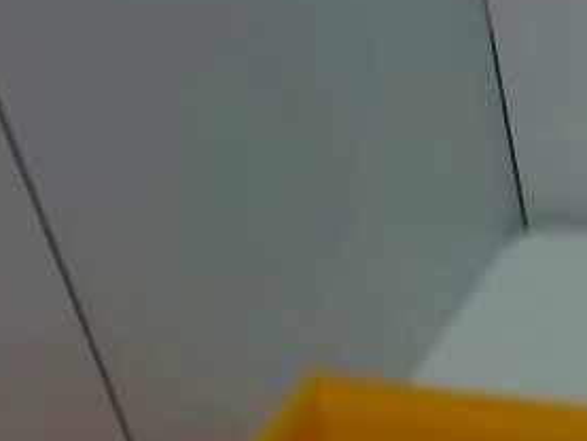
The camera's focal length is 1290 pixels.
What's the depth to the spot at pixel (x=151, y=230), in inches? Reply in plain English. From the lens, the spot at pixel (x=151, y=230) is about 20.7 inches away.
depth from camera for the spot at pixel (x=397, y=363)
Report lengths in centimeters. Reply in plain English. The spot at pixel (x=397, y=363) sits 71.6 centimeters from the camera.
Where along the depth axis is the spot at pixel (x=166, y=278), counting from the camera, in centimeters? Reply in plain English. The z-distance from the camera to the spot at pixel (x=166, y=278) is 53.6 centimeters.
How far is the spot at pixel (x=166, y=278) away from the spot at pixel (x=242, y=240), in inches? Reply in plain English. In the real scene, the spot at pixel (x=166, y=278) and the spot at pixel (x=242, y=240) are separated by 2.2 inches, point to point.
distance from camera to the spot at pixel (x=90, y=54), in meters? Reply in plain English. In camera coordinates, the spot at pixel (x=90, y=54) has a depth of 0.492 meters.
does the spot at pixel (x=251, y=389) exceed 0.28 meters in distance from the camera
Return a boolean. True
